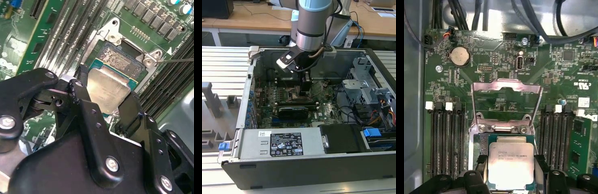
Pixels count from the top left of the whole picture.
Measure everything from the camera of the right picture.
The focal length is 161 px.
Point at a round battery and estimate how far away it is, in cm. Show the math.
Position in the image: (460, 56)
Edge pixels: (452, 48), (467, 64)
Span in the image = sqrt((467 - 452)^2 + (64 - 48)^2) = 22 px
Real span ≈ 2.3 cm
Distance from the camera = focal length * real span / span in the image = 161 * 2.3 / 22 = 16.8 cm
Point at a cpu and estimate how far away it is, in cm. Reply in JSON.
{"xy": [509, 159], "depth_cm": 14.9}
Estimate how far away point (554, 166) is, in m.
0.19
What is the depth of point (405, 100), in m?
0.15
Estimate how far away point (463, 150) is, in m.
0.18
